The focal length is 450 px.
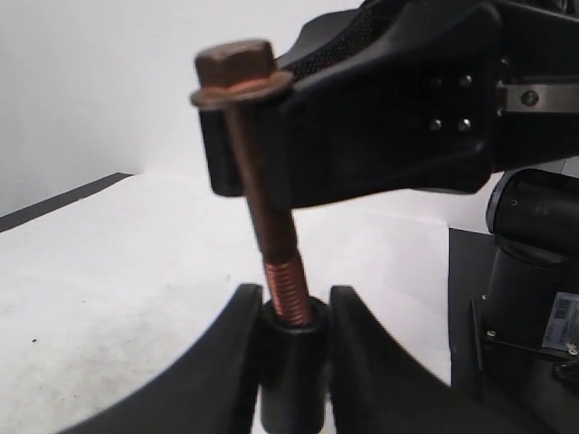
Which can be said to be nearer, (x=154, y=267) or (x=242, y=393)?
(x=242, y=393)

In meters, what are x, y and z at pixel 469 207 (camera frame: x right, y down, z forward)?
(0.283, 0.015, 0.710)

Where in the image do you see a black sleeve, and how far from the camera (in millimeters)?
(291, 390), 106 millimeters

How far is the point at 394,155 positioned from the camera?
0.352 ft

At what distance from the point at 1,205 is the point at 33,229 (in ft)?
1.654

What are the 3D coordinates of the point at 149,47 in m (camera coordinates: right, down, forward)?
(-0.246, -0.263, 0.786)

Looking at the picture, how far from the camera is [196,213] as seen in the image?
2.421 feet

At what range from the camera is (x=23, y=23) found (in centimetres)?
84.4

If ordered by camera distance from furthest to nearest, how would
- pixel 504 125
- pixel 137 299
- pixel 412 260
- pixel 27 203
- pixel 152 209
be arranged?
pixel 27 203 → pixel 152 209 → pixel 412 260 → pixel 137 299 → pixel 504 125

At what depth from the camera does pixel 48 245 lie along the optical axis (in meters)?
0.599

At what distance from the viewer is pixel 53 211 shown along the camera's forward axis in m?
0.722

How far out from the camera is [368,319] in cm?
9.6

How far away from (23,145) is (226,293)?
2.326ft

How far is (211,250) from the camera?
0.611 meters

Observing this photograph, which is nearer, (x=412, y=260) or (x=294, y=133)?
(x=294, y=133)

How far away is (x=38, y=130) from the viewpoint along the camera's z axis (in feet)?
3.070

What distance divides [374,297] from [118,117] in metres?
0.614

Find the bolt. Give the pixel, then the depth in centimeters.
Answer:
(258, 181), 9.3 centimeters

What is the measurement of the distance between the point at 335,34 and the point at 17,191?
109.1 cm
